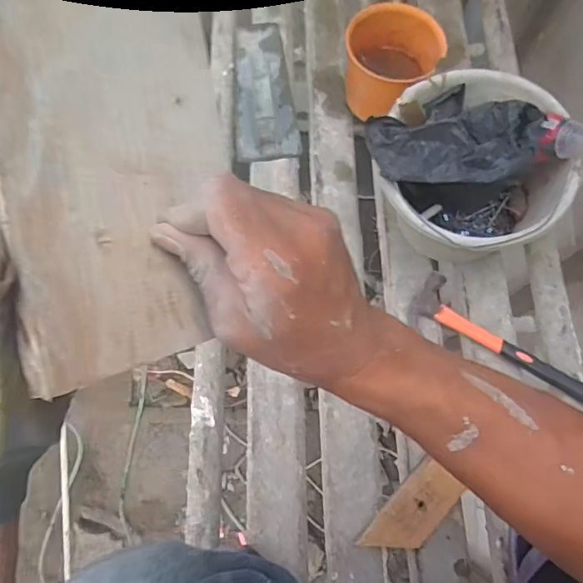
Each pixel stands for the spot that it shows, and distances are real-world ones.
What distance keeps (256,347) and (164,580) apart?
0.111 m

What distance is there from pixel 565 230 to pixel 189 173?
1229mm

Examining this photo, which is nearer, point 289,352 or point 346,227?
point 289,352

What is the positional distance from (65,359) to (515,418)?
0.226 meters

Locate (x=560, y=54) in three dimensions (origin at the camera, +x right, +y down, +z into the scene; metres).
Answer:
(0.740, -0.653, 1.341)

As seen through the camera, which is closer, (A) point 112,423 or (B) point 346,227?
(B) point 346,227

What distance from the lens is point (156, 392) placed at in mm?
2215

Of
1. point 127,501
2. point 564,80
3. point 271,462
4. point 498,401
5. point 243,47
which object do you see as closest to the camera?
point 498,401

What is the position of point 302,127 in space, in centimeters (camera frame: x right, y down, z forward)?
(1.8, -26.8, 79.5)

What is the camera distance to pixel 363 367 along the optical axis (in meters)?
0.256

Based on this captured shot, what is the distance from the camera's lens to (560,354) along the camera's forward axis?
661 millimetres

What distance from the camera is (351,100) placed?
770 mm

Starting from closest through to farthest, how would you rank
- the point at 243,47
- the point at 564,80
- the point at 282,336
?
1. the point at 282,336
2. the point at 243,47
3. the point at 564,80

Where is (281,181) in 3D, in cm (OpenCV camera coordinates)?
(-1.6, -17.3, 76.4)

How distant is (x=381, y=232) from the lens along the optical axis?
29.16 inches

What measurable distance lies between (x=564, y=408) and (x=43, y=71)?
30.8 cm

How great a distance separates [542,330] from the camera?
0.684 metres

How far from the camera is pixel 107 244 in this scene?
22.2 cm

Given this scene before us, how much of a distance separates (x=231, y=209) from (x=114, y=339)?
7.9 cm

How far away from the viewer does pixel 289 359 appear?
245mm

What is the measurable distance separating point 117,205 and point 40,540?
222.5 cm

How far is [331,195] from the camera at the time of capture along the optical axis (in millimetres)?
752

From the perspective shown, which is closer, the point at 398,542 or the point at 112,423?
the point at 398,542
